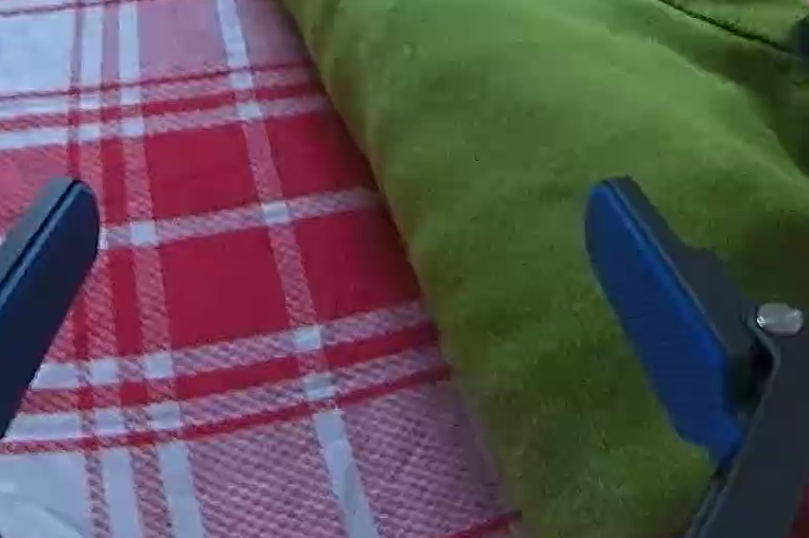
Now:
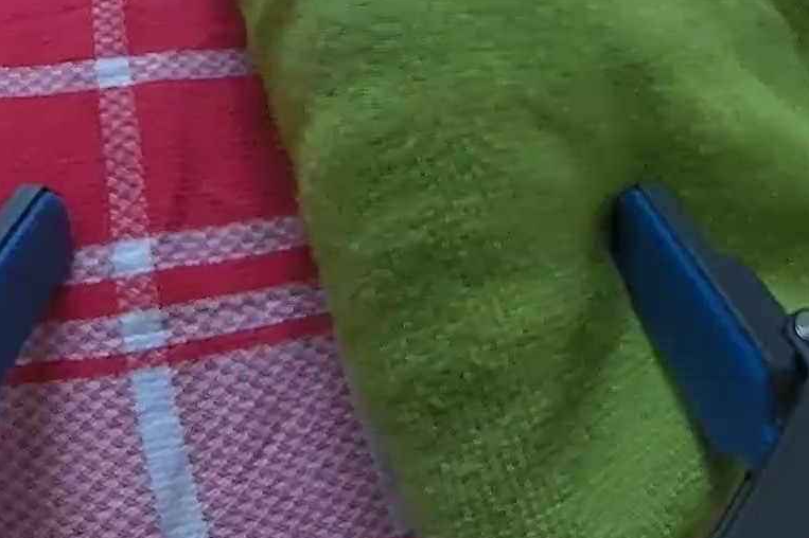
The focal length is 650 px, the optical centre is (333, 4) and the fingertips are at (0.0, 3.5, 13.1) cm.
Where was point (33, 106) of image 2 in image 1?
[220, 241]
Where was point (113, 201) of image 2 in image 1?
[288, 302]
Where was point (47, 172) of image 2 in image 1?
[236, 286]
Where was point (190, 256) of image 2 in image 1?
[347, 335]
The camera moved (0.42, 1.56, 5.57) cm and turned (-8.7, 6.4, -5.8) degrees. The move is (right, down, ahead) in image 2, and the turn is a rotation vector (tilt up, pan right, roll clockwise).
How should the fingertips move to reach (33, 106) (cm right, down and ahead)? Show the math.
Same point in image 1: (220, 241)
Lens distortion: too large to triangulate
Estimated depth ≈ 12.3 cm
Right of the camera ≈ -6.2 cm
Down from the camera ≈ 2.1 cm
From the fingertips = (right, down, depth) - fingertips = (-6.2, 2.1, 12.3) - (0.0, 3.5, 13.1) = (-6.2, -1.4, -0.8) cm
Between the fingers? no
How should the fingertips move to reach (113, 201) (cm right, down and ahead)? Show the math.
Same point in image 1: (288, 302)
Lens distortion: too large to triangulate
Estimated depth ≈ 11.6 cm
Right of the camera ≈ -4.2 cm
Down from the camera ≈ 3.8 cm
From the fingertips = (right, down, depth) - fingertips = (-4.2, 3.8, 11.6) - (0.0, 3.5, 13.1) = (-4.2, 0.3, -1.5) cm
Between the fingers? maybe
